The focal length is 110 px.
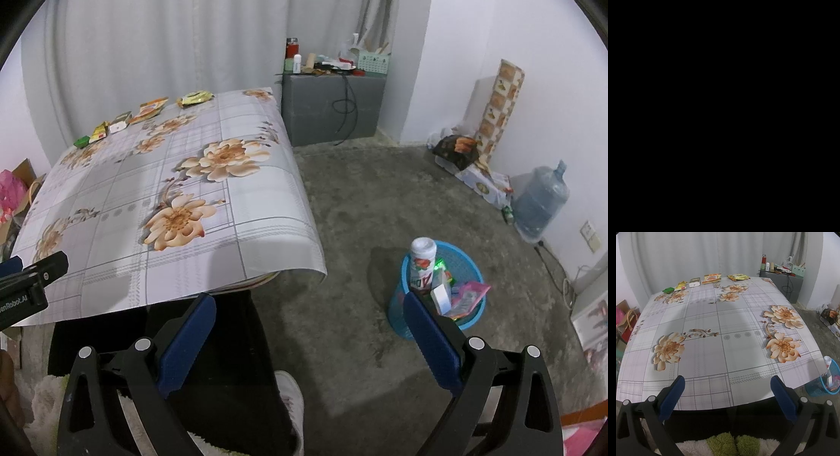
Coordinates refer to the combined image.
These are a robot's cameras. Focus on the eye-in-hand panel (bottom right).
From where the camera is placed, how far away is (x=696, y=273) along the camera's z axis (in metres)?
0.915

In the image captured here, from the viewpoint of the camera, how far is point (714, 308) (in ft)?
1.040

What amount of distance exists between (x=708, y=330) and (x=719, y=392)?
0.496ft

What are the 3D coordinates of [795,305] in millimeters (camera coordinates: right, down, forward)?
(901, -518, 1152)

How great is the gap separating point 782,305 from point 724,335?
238mm

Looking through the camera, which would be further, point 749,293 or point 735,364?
point 749,293

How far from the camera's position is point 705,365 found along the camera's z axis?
0.194 metres

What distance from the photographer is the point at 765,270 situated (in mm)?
893

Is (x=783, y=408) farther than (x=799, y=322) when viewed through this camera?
No

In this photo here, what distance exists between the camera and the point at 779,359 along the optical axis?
19.1 cm

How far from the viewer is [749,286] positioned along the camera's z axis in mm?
421

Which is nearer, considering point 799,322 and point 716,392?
point 716,392

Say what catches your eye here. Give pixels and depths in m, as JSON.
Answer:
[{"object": "table", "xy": [709, 328], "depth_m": 0.260}]

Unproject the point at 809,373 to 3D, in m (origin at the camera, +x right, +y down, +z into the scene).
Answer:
(0.170, 0.059, 0.166)

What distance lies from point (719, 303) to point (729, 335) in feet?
0.501

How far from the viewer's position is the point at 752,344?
0.219 m

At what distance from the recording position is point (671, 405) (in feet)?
0.220

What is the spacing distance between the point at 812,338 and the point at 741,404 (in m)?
0.248
